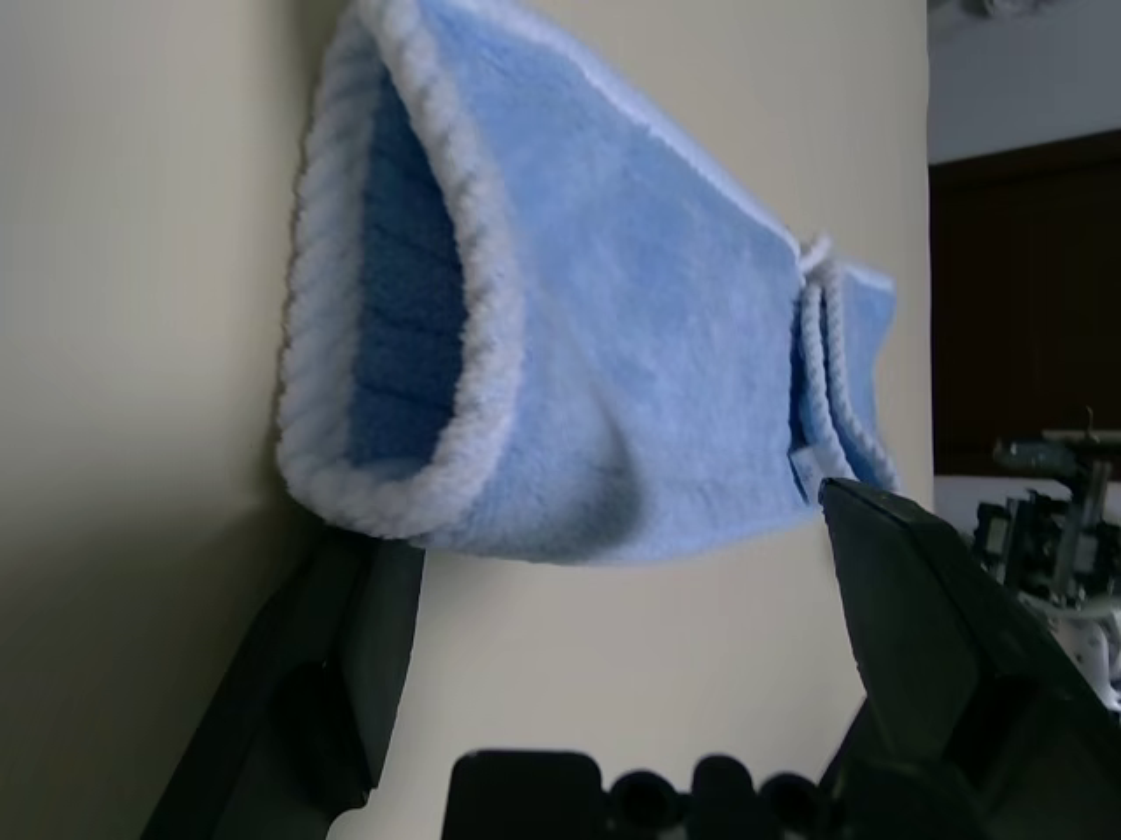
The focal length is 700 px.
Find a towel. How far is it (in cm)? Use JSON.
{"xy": [493, 193], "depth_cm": 10.0}
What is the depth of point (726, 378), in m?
0.200
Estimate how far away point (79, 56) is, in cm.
8.7
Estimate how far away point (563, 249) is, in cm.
13.6
